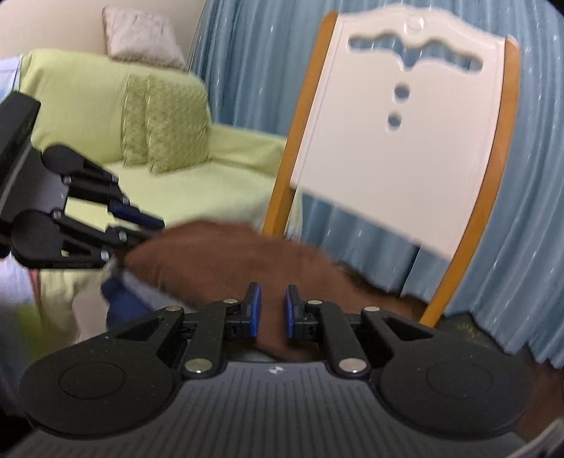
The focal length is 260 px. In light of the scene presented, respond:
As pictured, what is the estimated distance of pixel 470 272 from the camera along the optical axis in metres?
0.993

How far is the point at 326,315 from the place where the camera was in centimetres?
8.6

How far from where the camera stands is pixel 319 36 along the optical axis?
40.5cm

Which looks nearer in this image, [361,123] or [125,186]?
[361,123]

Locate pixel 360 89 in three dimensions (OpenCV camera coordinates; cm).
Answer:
(14.2, -23.3, 38.9)

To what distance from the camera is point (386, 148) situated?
388 mm

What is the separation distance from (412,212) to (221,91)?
117.4 centimetres

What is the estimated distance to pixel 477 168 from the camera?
29.0 cm

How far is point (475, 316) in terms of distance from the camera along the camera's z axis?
1.081 m

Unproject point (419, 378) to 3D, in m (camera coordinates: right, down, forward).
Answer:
(0.034, 0.035, 0.049)

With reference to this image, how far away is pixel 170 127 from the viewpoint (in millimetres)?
924

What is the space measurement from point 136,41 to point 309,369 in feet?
3.908

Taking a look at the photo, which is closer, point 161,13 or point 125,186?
point 125,186

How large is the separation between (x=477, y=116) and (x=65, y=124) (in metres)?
1.058

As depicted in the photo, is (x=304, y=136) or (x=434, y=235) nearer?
(x=434, y=235)

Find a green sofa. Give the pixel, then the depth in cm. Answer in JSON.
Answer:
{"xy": [105, 116], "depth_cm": 76.1}

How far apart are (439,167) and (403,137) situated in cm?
7.3

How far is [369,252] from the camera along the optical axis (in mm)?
1055
